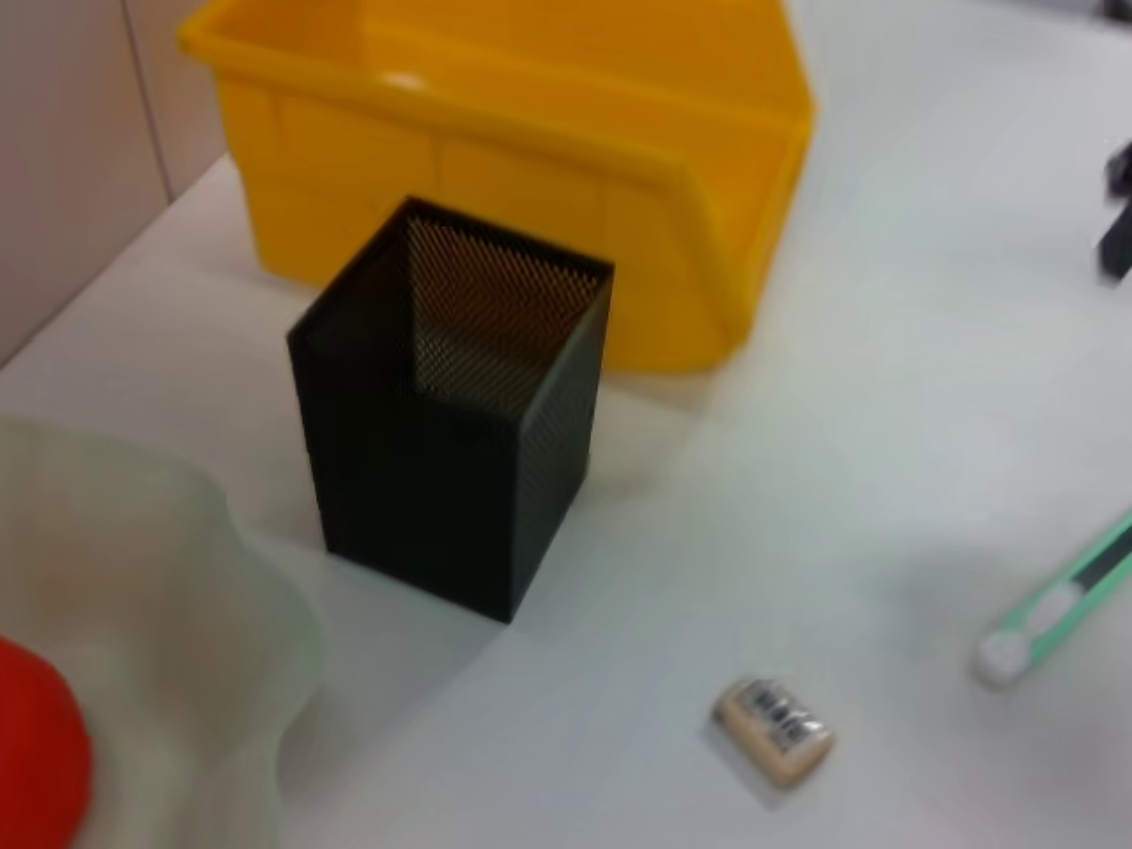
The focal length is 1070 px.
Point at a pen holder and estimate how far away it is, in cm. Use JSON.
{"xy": [460, 425], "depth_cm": 29.4}
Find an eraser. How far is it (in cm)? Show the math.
Pixel: (773, 729)
Edge pixels: (744, 754), (797, 701)
Span in pixels = sqrt((797 - 744)**2 + (754 - 701)**2) = 75 px
True span ~ 2.4 cm
Depth = focal length * true span / span in pixels = 1070 * 2.4 / 75 = 34.2 cm
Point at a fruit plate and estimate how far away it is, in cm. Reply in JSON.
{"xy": [160, 600], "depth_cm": 33.9}
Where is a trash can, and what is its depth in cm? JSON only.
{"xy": [531, 160], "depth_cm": 36.7}
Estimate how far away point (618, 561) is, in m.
0.386
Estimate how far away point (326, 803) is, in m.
0.324
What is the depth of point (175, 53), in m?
0.465
